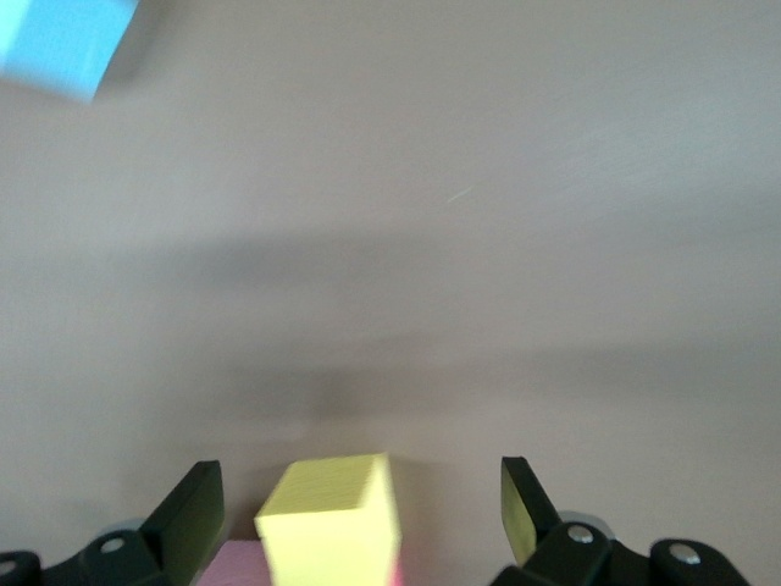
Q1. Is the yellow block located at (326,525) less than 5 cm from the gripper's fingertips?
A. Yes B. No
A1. B

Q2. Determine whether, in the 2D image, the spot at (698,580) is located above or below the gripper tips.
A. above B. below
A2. B

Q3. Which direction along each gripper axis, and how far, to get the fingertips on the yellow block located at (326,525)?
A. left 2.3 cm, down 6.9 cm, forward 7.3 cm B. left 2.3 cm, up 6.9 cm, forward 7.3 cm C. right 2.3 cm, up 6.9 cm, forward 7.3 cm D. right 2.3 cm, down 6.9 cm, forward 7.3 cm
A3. A

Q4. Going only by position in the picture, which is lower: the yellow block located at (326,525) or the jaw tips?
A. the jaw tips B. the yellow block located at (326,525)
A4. B

